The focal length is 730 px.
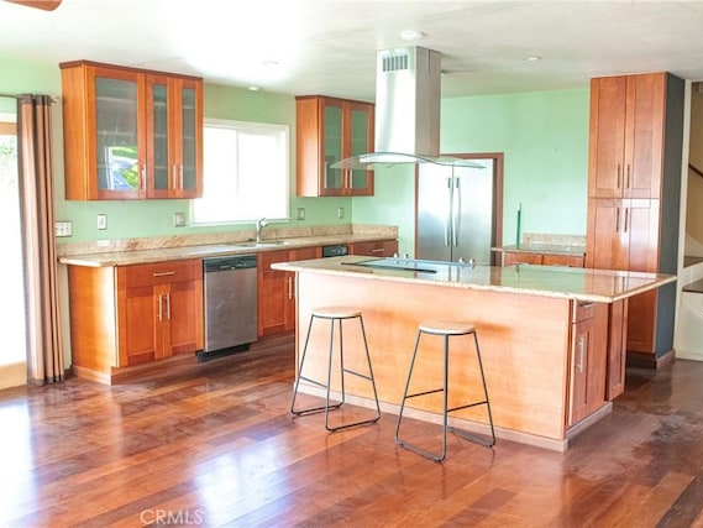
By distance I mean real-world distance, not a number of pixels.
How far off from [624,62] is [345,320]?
2.75m

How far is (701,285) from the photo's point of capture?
6569mm

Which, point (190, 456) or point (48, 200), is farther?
point (48, 200)

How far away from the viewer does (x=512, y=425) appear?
426 centimetres

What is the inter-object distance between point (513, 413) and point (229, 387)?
214 centimetres

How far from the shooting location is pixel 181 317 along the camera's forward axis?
578 centimetres

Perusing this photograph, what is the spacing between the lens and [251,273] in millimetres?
6305

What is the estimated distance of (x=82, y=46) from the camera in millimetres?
4828

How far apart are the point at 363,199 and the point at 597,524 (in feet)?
18.3

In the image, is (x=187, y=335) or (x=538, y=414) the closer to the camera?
(x=538, y=414)

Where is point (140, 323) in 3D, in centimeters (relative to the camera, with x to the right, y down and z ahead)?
(-158, 44, 547)

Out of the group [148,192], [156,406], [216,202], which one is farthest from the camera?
[216,202]

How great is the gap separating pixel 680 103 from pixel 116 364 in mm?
4930

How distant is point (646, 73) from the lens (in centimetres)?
571

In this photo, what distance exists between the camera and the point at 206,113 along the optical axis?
6592 millimetres

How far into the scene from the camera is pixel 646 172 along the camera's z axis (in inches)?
228

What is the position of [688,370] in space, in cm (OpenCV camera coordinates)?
(274, 86, 591)

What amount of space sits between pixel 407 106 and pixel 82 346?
304 cm

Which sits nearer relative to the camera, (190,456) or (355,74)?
(190,456)

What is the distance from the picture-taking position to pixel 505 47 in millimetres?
4726

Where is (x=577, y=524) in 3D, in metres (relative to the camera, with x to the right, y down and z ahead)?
(0.98, 1.14, 3.17)

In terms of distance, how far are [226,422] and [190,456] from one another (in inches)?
23.8

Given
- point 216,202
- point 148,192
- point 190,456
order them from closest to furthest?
point 190,456 < point 148,192 < point 216,202
